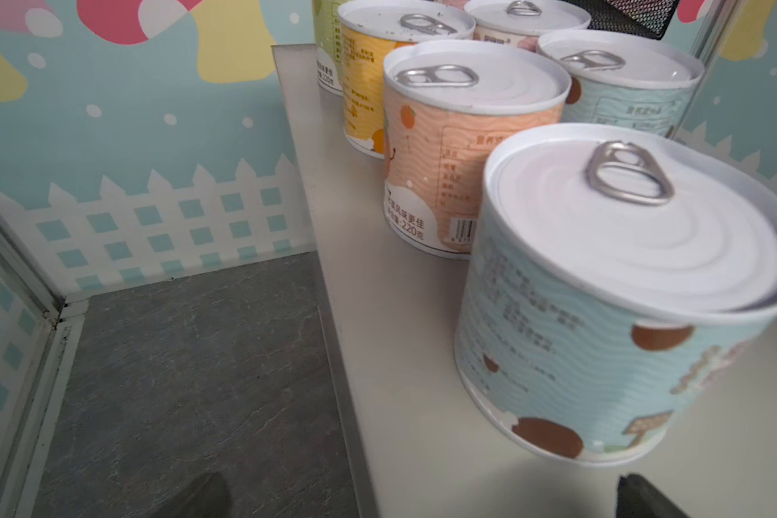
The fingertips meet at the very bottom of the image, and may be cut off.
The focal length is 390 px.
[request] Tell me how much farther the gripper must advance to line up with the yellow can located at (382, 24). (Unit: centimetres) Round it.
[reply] Roughly 17 centimetres.
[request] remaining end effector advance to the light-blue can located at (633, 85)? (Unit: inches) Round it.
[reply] Roughly 4 inches.
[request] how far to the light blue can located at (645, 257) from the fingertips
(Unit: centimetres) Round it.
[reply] Roughly 7 centimetres.
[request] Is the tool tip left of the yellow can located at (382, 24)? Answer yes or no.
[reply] No.
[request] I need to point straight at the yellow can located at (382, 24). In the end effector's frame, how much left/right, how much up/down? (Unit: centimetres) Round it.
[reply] Left 2 centimetres / up 11 centimetres.
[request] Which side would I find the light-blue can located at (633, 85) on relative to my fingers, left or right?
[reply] Right.
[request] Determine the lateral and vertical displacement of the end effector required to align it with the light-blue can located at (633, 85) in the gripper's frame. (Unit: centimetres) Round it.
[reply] Right 9 centimetres / up 8 centimetres.
